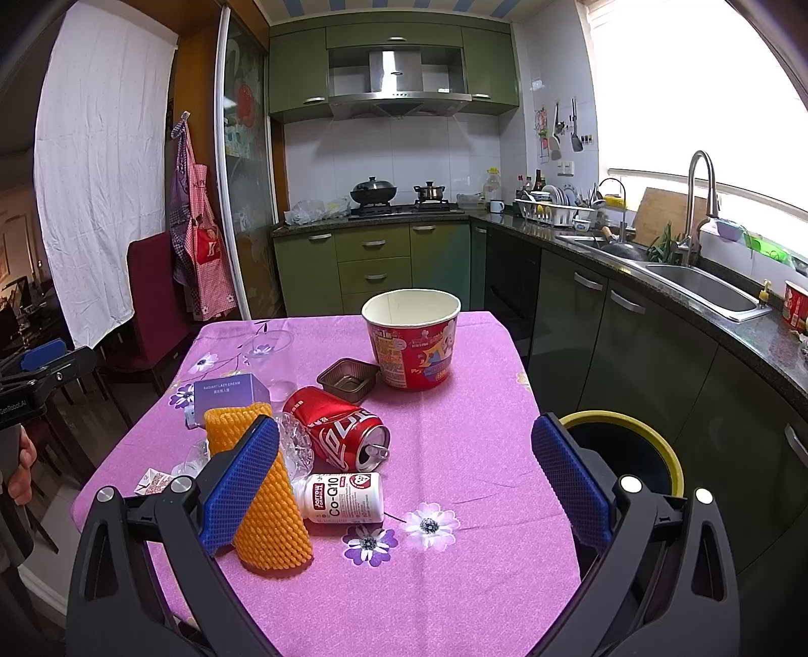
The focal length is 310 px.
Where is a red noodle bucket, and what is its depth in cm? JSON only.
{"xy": [412, 344], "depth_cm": 37.7}
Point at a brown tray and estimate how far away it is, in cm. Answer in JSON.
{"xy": [349, 379], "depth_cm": 43.0}
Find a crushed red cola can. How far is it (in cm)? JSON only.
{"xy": [336, 430], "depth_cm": 28.1}
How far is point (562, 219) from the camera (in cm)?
127.9
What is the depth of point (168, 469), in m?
0.277
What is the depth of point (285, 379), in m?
0.455
